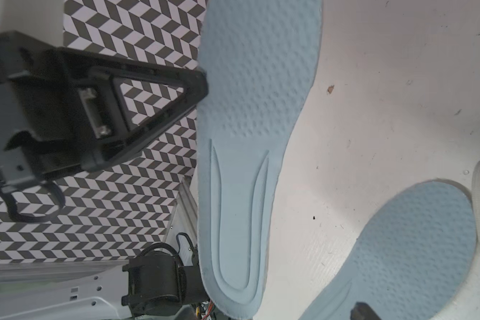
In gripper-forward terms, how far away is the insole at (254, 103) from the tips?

8.1 centimetres

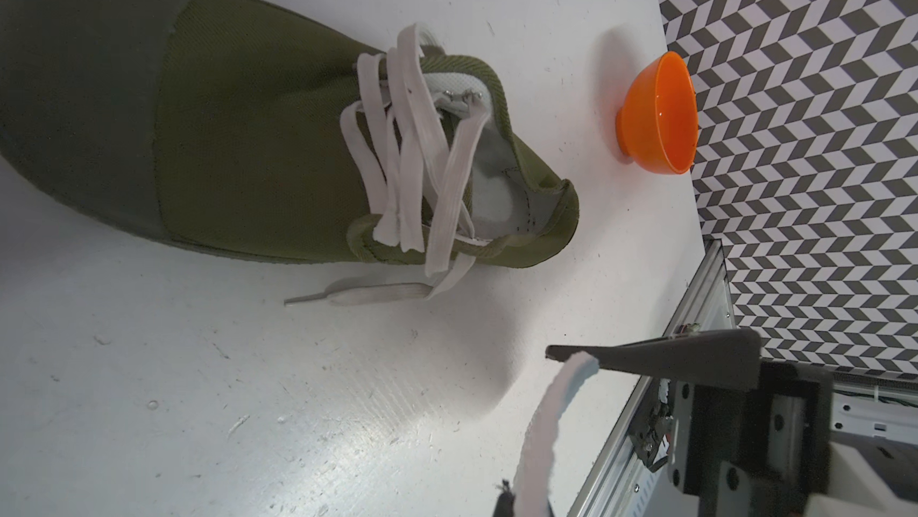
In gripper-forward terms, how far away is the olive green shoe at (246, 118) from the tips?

10.1 centimetres

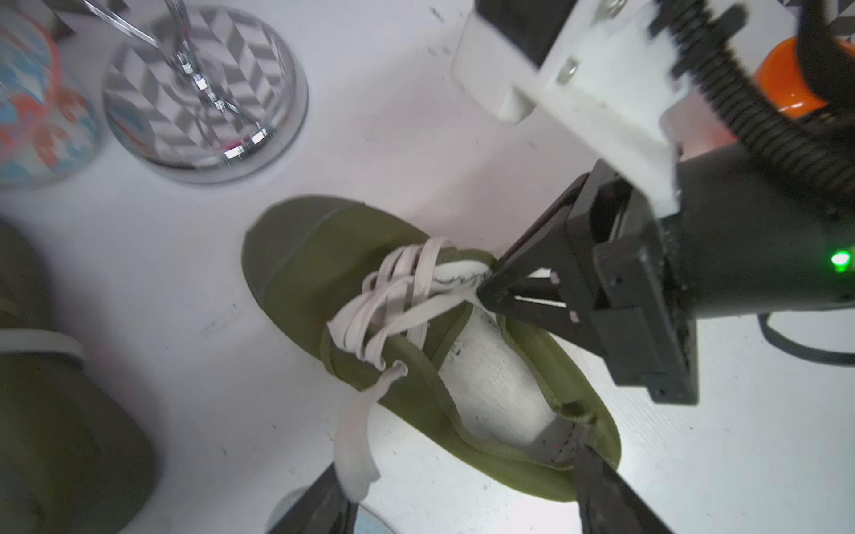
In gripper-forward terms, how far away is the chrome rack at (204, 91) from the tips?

21.1 centimetres

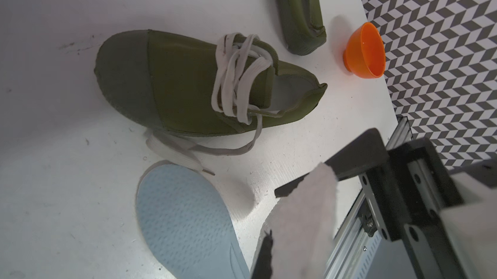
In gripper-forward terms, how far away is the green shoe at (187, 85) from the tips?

11.1 centimetres

